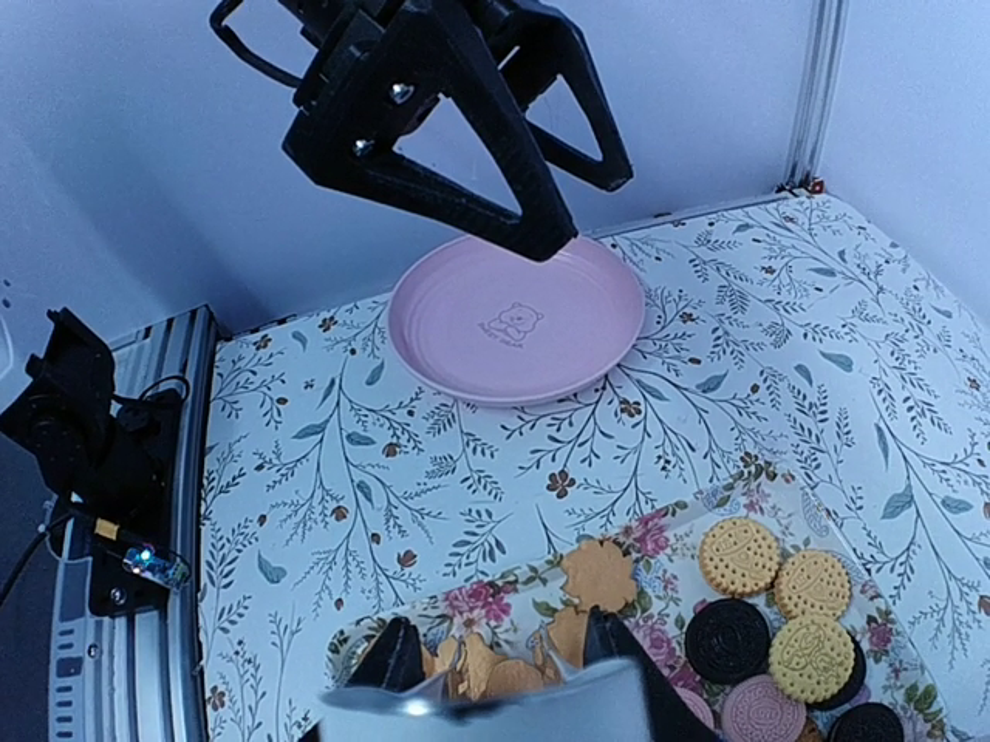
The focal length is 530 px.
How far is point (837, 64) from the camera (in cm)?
45.4
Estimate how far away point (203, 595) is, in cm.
28.3
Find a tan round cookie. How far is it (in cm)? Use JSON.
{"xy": [740, 549], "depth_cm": 26.2}
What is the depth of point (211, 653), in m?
0.258
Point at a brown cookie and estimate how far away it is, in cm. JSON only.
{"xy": [596, 568], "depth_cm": 26.2}
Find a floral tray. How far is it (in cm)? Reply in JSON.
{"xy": [506, 606], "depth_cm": 26.9}
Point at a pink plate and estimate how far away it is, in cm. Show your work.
Location: (497, 328)
Edges: (388, 320), (641, 323)
Apparent span = sqrt((641 - 388)**2 + (323 - 320)**2) = 253 px
Physical span ~ 19.3 cm
Distance from the camera = focal length * physical span / apparent span = 530 * 19.3 / 253 = 40.4 cm
